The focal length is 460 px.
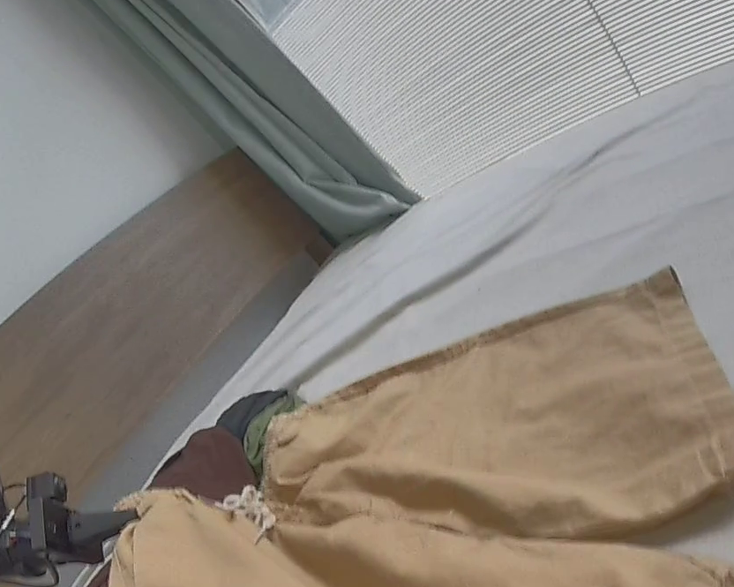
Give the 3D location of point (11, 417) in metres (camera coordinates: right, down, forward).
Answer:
(-0.759, 0.213, 0.799)

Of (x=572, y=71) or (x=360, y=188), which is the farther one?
(x=360, y=188)

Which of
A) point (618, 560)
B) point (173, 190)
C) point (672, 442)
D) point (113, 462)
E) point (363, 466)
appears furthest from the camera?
point (173, 190)

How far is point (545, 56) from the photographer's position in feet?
3.56

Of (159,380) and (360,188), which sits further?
(360,188)

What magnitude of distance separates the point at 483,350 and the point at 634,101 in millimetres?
823

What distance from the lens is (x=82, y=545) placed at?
0.35 meters

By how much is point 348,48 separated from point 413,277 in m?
0.81

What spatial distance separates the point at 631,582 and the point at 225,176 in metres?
1.46

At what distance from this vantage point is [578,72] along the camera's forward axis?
3.507 ft

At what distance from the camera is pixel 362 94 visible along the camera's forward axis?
132.0 centimetres

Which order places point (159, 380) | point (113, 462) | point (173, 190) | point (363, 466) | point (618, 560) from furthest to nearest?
point (173, 190) → point (159, 380) → point (113, 462) → point (363, 466) → point (618, 560)

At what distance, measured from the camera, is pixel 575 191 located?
672 millimetres

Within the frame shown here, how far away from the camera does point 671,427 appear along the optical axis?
22.8 centimetres

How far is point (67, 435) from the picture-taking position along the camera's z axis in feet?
2.80

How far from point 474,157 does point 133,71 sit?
107.2 centimetres

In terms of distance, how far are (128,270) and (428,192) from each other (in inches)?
34.12

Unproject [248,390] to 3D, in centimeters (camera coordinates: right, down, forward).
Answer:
(-24.2, 18.9, 90.0)

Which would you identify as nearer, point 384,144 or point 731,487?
point 731,487

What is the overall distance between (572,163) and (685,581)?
776 millimetres

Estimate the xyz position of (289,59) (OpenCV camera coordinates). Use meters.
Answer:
(-0.209, -0.658, 1.264)

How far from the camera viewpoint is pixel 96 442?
2.914 feet

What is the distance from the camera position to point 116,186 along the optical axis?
3.919 ft
